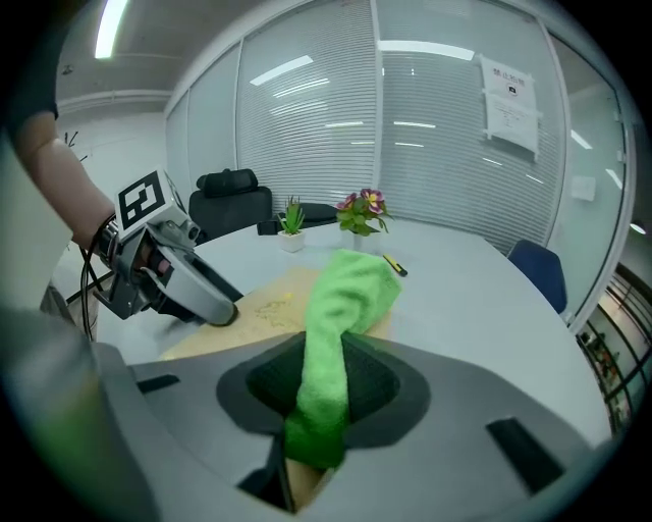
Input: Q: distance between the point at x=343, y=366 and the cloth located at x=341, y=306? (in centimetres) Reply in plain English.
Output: 4 cm
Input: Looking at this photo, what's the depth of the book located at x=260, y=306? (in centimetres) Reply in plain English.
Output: Around 15 cm.
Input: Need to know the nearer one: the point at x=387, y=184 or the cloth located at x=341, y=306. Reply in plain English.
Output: the cloth located at x=341, y=306
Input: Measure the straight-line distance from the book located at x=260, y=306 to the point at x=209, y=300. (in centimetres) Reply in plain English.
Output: The distance is about 5 cm.
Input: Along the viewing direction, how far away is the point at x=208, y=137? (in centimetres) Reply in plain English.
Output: It's 107 cm away.
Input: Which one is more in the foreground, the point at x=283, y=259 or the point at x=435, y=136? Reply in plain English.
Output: The point at x=283, y=259, by the look of it.
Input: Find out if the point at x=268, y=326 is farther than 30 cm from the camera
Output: no
